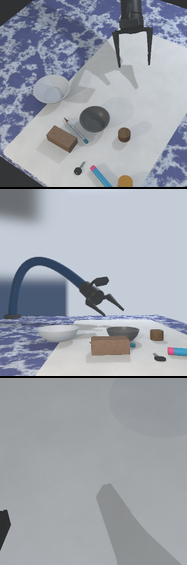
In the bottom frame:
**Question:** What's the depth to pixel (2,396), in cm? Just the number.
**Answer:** 28.1

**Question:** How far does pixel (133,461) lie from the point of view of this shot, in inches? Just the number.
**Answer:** 8.1

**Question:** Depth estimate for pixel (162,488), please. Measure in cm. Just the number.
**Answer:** 19.0

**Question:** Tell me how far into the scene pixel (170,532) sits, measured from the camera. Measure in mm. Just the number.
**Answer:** 173

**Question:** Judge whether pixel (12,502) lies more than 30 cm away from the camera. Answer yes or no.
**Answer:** no

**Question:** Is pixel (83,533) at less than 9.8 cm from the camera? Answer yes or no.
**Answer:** no

